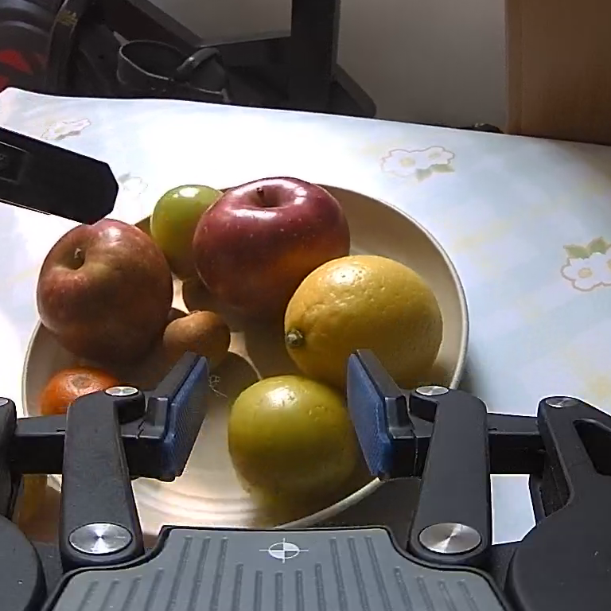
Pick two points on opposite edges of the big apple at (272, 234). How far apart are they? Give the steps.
Actual span ≈ 6.7 cm
Edges: (211, 294), (321, 188)
Span in pixels = √((321 - 211)² + (294 - 188)²) = 153 px
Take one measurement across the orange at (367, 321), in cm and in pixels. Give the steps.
Actual span ≈ 5.8 cm
Edges: (283, 326), (441, 317)
Span in pixels = √((441 - 283)² + (326 - 317)²) = 158 px
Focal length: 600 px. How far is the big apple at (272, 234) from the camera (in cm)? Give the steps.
Distance = focal length × actual span / span in pixels = 600 × 6.7 / 153 = 26.3 cm
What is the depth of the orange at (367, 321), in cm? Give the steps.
Distance = focal length × actual span / span in pixels = 600 × 5.8 / 158 = 22.0 cm
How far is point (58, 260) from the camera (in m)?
0.26
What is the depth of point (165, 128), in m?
0.47
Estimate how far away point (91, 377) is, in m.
0.23
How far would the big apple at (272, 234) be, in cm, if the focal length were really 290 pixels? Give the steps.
Distance = focal length × actual span / span in pixels = 290 × 6.7 / 153 = 12.7 cm
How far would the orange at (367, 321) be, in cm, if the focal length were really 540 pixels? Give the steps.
Distance = focal length × actual span / span in pixels = 540 × 5.8 / 158 = 19.8 cm
